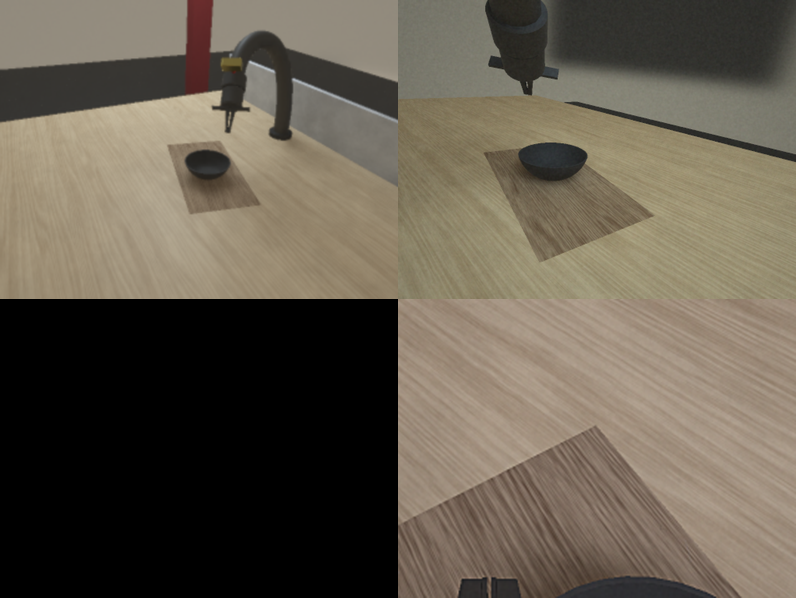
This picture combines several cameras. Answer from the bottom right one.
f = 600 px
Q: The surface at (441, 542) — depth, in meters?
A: around 0.348 meters
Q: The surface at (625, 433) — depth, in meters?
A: around 0.402 meters
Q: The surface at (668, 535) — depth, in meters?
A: around 0.361 meters
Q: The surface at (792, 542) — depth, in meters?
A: around 0.364 meters
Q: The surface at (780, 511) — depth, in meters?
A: around 0.375 meters
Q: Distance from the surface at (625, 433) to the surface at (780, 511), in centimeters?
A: around 10.3 centimeters
